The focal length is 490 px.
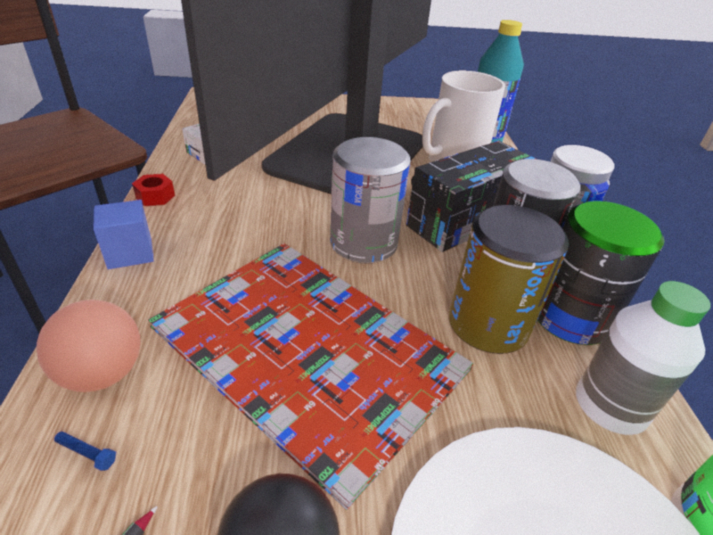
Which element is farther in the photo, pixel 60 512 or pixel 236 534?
pixel 60 512

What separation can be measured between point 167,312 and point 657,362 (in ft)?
1.240

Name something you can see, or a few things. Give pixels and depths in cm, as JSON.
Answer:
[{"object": "mug", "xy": [463, 113], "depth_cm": 62.0}, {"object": "monitor", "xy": [294, 77], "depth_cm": 48.7}, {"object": "ball", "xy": [88, 345], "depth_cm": 32.9}, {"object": "bolt", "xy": [87, 450], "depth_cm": 32.2}]

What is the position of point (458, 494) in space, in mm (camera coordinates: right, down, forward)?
(66, 146, 313)

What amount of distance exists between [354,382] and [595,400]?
184 mm

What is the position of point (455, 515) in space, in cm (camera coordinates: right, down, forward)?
(6.3, 15.6, 30.5)

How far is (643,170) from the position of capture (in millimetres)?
2459

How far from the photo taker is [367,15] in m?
0.545

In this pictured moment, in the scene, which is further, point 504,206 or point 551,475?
point 504,206

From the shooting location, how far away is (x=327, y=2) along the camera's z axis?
0.499 meters

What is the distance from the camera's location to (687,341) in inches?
12.41

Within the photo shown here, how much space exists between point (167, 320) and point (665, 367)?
378 millimetres

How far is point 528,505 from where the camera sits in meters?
0.318

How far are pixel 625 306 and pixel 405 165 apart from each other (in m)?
0.225

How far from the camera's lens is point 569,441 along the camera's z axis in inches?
13.16

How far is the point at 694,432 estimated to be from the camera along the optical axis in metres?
0.373

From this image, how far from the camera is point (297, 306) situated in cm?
43.9

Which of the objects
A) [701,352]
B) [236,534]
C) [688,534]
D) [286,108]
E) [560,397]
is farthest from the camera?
[286,108]
